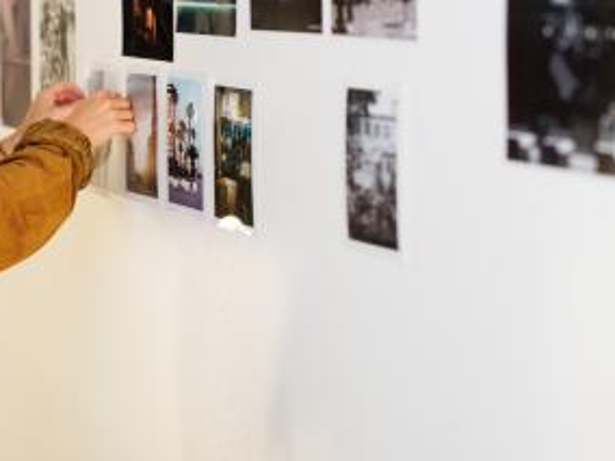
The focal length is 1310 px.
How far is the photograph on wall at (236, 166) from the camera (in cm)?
226.2
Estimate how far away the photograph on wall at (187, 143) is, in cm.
240.0
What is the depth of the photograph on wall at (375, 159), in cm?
193.4
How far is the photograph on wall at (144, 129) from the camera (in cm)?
253.3
